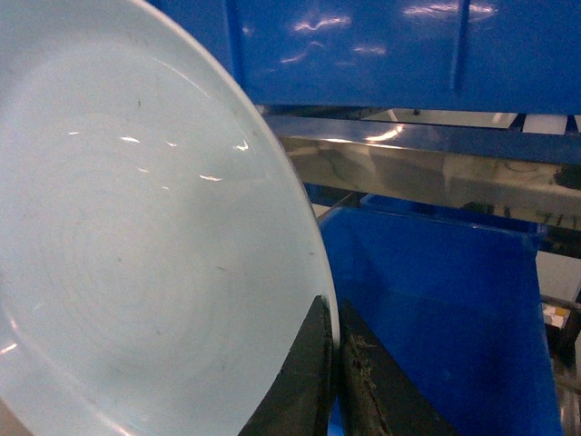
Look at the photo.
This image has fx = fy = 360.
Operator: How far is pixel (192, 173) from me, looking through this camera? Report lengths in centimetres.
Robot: 10.5cm
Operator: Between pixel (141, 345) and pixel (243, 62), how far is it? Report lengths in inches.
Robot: 9.1in
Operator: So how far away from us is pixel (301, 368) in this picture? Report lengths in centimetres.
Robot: 7.1cm
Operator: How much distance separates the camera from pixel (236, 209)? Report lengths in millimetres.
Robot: 103mm
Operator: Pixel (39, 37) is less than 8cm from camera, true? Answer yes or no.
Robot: no
